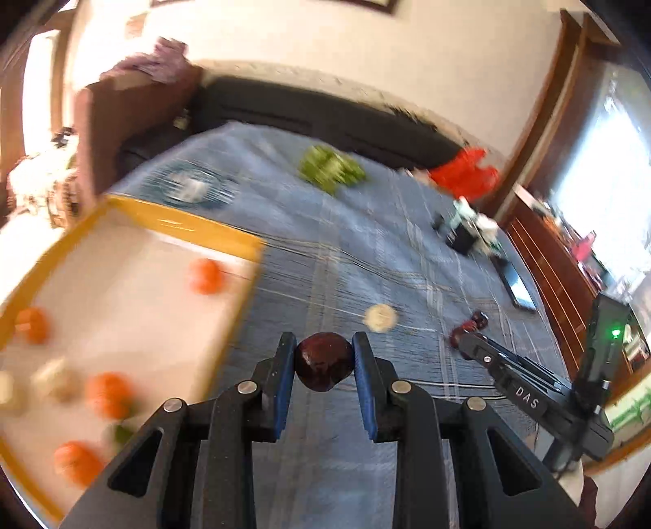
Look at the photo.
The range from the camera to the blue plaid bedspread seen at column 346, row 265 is 0.31 m.
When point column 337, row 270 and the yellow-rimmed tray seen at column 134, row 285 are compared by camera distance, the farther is point column 337, row 270.
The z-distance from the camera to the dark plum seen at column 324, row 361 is 0.10 m.
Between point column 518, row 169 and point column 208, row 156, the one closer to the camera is point column 208, row 156.
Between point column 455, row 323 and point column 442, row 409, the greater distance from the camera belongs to point column 455, row 323.
